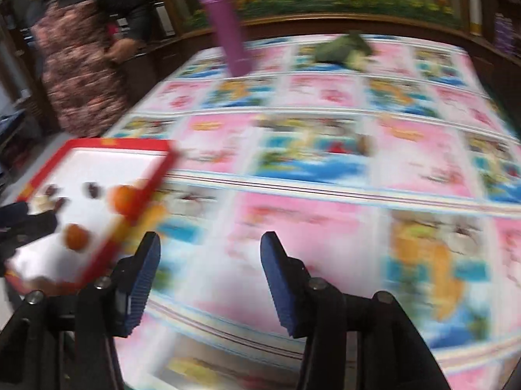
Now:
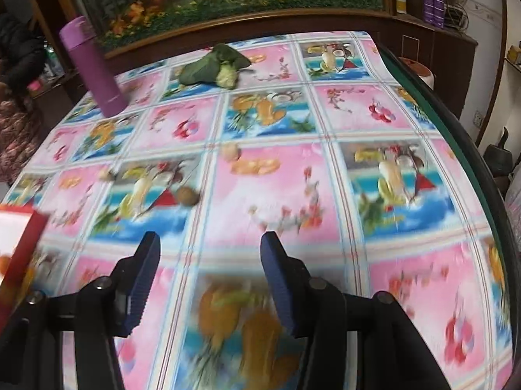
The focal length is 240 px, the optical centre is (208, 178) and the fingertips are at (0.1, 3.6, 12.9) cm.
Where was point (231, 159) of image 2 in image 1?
[386, 125]
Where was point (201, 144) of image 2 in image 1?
[355, 109]
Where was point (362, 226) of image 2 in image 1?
[484, 190]
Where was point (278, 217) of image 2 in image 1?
[433, 174]
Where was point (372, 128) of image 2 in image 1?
[479, 126]
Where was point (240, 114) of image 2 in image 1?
[379, 93]
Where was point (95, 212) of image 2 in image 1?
[257, 153]
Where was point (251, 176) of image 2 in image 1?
[406, 140]
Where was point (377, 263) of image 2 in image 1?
[499, 218]
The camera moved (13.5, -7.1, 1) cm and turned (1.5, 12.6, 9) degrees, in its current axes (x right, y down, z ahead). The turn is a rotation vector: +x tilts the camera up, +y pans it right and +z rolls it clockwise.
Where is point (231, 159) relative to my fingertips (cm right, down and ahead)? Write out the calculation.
Same point in image 1: (386, 125)
Lens distortion: too large to triangulate
Depth: about 27.7 cm
Right of the camera = (x - centre x) * depth / focal length = (231 - 208) * 27.7 / 240 = 2.7 cm
Down from the camera = (y - centre y) * depth / focal length = (159 - 178) * 27.7 / 240 = -2.2 cm
From the fingertips = (right, down, depth) - fingertips = (2.7, -2.2, 27.7) - (0.1, 3.6, 12.9) = (2.6, -5.8, 14.8) cm
Between the fingers? no
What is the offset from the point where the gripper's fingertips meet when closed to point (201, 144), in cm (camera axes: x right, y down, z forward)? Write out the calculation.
Same point in image 1: (355, 109)
Lens distortion: too large to triangulate
Depth: about 31.6 cm
Right of the camera = (x - centre x) * depth / focal length = (201 - 208) * 31.6 / 240 = -0.9 cm
Down from the camera = (y - centre y) * depth / focal length = (144 - 178) * 31.6 / 240 = -4.5 cm
From the fingertips = (right, down, depth) - fingertips = (-0.9, -4.5, 31.6) - (0.1, 3.6, 12.9) = (-1.0, -8.1, 18.7) cm
Between the fingers? no
